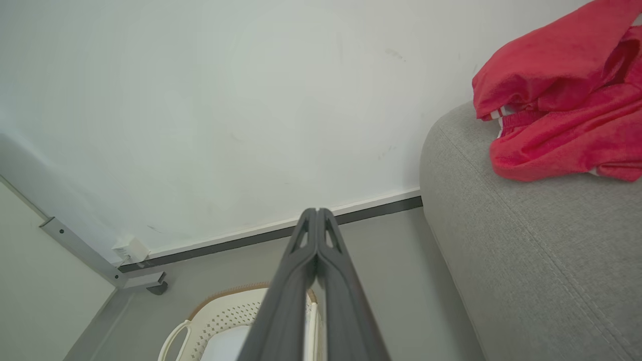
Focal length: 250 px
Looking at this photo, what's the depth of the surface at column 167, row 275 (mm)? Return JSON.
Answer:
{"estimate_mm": 920}
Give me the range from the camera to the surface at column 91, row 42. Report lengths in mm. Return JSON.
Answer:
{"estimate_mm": 519}
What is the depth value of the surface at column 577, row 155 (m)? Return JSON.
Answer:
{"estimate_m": 0.203}
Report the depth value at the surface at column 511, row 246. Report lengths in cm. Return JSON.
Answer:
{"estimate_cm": 23.4}
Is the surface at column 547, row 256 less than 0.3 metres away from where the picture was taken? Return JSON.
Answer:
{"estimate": true}
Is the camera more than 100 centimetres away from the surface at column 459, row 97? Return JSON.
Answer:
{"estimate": false}
